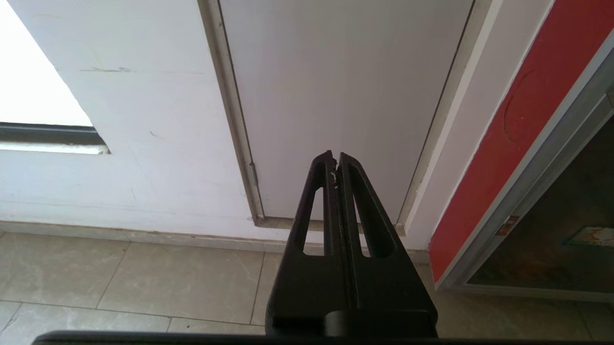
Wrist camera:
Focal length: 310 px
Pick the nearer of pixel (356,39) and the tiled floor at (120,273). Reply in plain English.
Closer: pixel (356,39)
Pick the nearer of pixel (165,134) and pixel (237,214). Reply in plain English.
Closer: pixel (165,134)
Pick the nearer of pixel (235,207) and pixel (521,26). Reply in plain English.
Closer: pixel (521,26)
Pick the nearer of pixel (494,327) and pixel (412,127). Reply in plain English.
Closer: pixel (412,127)
